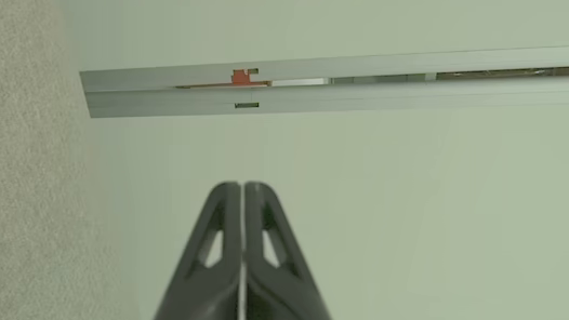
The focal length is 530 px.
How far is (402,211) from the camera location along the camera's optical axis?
786 millimetres

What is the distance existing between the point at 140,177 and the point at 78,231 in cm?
37.3

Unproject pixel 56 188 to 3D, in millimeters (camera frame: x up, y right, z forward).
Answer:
(-19, -152, 339)

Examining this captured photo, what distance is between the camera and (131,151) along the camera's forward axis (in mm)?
724

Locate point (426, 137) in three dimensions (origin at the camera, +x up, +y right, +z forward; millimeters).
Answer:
(31, 189, 732)

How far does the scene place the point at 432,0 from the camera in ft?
2.104

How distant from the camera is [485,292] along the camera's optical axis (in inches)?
34.40

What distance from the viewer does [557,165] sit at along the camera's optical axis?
76.5 cm

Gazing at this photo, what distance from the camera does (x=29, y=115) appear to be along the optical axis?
303 millimetres

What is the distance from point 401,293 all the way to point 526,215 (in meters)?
0.218

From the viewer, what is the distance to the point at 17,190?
28.3 centimetres

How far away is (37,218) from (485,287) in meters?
0.749

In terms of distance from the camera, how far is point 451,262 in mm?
839

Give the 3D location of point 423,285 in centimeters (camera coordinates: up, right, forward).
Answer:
(-19.8, 21.8, 85.8)

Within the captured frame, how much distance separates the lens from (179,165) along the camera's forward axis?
2.411 feet
